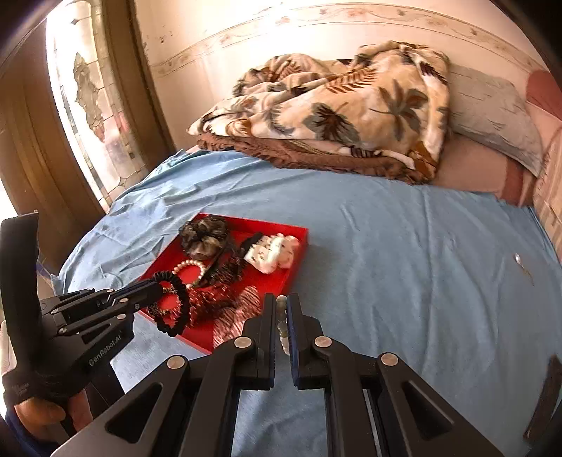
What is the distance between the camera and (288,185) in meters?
0.518

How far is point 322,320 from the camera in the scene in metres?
0.266

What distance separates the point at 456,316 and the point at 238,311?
0.306 metres

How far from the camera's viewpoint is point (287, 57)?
0.585 m

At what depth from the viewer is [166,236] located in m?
0.440

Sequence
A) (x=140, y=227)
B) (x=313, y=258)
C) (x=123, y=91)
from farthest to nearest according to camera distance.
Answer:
(x=123, y=91) > (x=140, y=227) > (x=313, y=258)

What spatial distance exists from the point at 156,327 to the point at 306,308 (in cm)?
23.1

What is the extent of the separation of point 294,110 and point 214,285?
0.482m

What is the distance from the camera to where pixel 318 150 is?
0.536m

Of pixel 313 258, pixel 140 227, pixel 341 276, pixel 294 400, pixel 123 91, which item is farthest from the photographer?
pixel 123 91

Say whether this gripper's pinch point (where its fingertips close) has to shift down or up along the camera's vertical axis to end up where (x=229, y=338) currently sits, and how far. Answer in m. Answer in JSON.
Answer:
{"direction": "down", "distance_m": 0.072}

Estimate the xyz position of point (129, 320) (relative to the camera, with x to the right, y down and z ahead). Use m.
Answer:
(-0.104, 0.054, 0.118)

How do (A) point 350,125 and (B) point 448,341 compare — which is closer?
(B) point 448,341

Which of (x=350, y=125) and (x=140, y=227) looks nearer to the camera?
(x=350, y=125)

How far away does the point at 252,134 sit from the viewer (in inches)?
22.89

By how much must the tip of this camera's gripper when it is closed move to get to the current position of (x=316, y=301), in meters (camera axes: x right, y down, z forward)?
(0.053, 0.044, 0.158)

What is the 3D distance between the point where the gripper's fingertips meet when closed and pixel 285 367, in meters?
0.145

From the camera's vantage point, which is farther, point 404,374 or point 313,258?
point 313,258

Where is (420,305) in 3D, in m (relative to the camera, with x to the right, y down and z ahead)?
(0.202, 0.089, 0.247)

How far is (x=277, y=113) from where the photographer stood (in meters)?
0.528

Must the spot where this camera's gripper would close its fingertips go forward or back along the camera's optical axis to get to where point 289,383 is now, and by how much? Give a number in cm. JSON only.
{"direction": "forward", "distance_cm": 7.9}

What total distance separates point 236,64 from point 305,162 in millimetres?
671

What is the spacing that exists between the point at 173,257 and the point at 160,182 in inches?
17.61

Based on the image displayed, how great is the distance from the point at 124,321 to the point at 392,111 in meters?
0.580

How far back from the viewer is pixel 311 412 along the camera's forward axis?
17.8 centimetres

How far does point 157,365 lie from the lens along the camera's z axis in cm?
23.3

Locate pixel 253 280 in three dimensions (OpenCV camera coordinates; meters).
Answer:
(-0.037, 0.057, 0.323)
